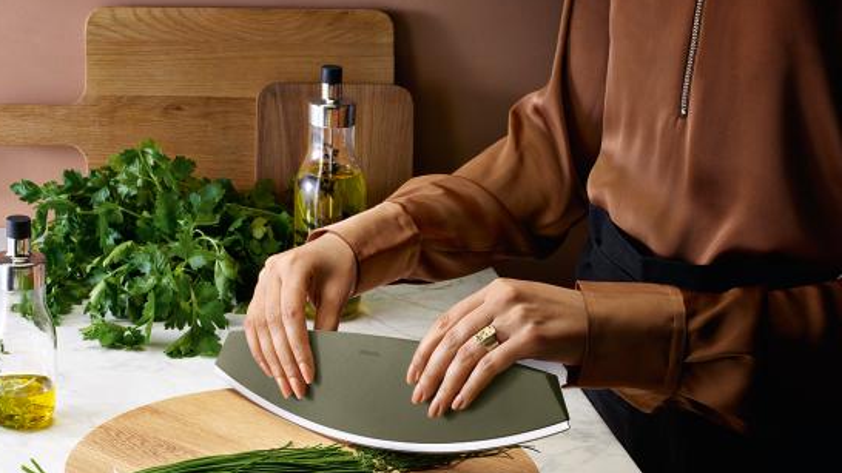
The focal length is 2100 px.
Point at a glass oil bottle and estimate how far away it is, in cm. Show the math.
Pixel: (327, 170)
Edges: (312, 315), (330, 65)
Size in pixels = √((330 - 312)² + (315 - 65)²) = 251 px
Real size ≈ 20.5 cm
Distance = focal length × real size / size in pixels = 2100 × 20.5 / 251 = 171.5 cm
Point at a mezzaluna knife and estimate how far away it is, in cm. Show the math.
Pixel: (383, 398)
Edges: (216, 367), (568, 422)
Size in pixels = √((568 - 216)² + (422 - 367)²) = 356 px
Real size ≈ 23.6 cm
Distance = focal length × real size / size in pixels = 2100 × 23.6 / 356 = 139.2 cm
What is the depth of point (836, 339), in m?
1.364
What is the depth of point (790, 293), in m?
1.374
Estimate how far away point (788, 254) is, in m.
1.399
